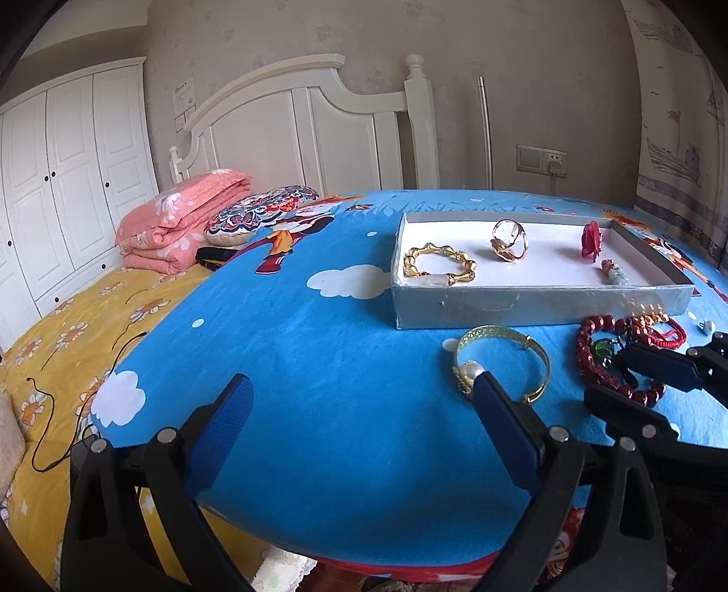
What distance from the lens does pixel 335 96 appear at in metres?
0.801

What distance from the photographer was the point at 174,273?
86.4 cm

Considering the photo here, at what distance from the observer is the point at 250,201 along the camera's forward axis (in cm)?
83.6

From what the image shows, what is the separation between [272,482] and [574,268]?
0.297m

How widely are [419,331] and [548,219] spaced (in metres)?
0.240

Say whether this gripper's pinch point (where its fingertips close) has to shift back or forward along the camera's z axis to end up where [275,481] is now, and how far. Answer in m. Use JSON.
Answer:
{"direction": "back", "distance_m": 0.025}

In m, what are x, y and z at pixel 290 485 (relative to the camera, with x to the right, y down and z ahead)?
(-0.033, 0.083, 0.103)

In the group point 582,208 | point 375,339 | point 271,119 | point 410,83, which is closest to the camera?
point 375,339

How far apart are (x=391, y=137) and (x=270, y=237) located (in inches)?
25.51

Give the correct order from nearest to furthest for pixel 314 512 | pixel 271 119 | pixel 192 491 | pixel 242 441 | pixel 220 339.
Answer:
pixel 192 491
pixel 314 512
pixel 242 441
pixel 220 339
pixel 271 119

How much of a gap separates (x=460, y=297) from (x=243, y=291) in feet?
0.682

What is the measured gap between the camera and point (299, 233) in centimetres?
39.6

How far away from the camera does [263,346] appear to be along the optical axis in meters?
0.189

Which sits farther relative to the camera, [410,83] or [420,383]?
[410,83]

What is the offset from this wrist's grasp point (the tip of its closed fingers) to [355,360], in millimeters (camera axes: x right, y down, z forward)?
(-4, 2, 37)

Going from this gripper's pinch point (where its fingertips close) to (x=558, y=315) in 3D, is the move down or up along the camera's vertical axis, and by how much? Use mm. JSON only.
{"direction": "up", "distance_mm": 24}

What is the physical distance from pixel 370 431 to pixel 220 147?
1471 millimetres

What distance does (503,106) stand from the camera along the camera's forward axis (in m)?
0.640

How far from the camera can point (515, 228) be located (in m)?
0.235

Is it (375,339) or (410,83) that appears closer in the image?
(375,339)

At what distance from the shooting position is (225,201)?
102.6 centimetres

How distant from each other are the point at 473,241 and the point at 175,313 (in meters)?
0.330

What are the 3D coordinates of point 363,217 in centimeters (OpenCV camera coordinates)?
(0.0, -12.5, 41.6)

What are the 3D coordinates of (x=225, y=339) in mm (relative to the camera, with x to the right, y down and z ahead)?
(-109, 31, 203)

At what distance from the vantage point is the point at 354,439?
0.122 m

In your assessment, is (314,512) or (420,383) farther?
(420,383)

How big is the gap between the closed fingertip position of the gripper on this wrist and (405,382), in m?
0.031
